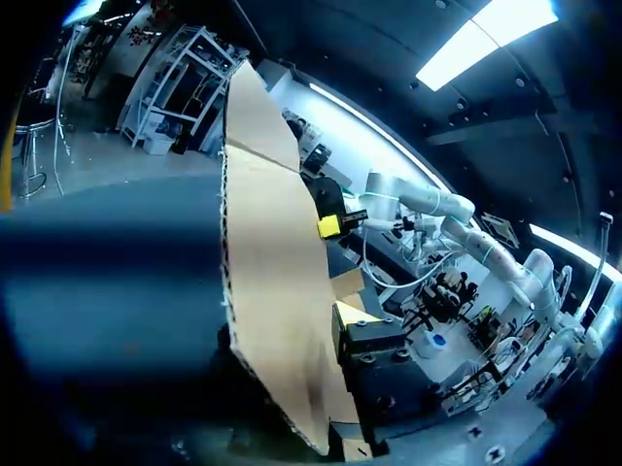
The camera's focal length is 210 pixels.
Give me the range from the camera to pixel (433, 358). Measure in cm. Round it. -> 207 centimetres
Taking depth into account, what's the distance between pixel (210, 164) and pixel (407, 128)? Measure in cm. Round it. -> 420 centimetres
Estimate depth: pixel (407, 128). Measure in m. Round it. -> 3.95 metres
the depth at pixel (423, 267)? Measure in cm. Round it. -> 180 centimetres
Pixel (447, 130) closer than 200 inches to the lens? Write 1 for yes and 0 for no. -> 1
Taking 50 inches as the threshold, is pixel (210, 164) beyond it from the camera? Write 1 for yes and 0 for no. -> 1
